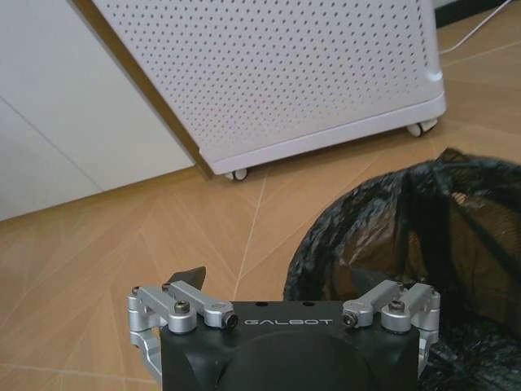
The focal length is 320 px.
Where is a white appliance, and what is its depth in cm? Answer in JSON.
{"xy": [277, 73], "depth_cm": 65.3}
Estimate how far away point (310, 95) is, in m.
0.676
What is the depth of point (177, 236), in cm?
85.6
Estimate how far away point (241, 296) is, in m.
0.635
